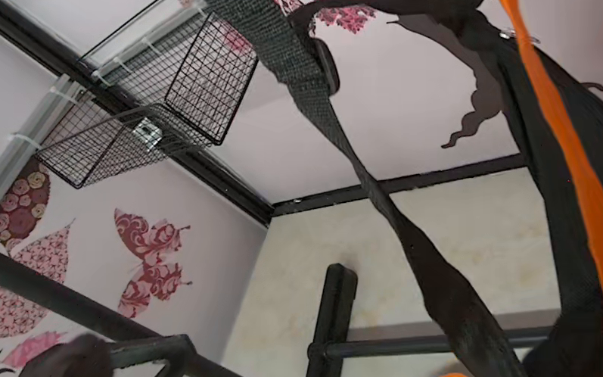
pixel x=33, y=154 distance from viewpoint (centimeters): 84
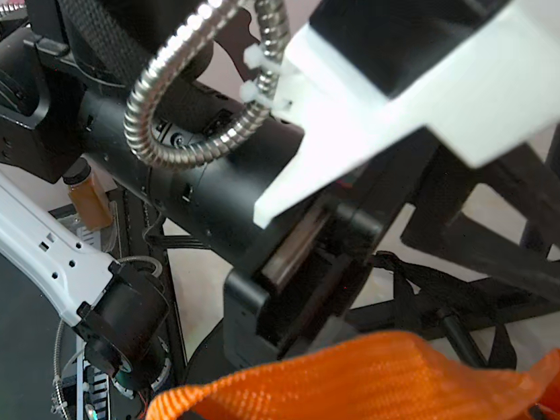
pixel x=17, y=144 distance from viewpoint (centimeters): 20
